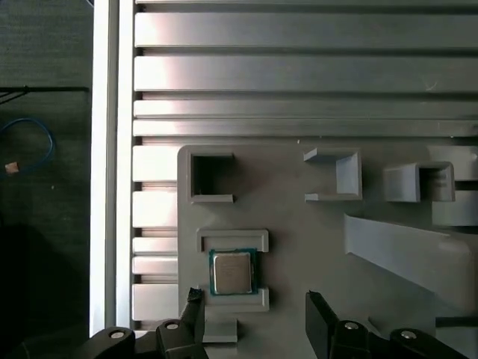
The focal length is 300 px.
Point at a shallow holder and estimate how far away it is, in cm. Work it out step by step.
Position in the image: (438, 179)
Opposite edges: (418, 162), (419, 201)
Apparent size = sqrt((419 - 418)^2 + (201 - 162)^2) = 39 px
True size ≈ 2.8 cm
Distance from the camera = focal length * true size / apparent size = 300 * 2.8 / 39 = 21.5 cm
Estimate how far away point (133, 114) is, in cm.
26.0
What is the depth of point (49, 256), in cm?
109.3
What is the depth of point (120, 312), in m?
0.25
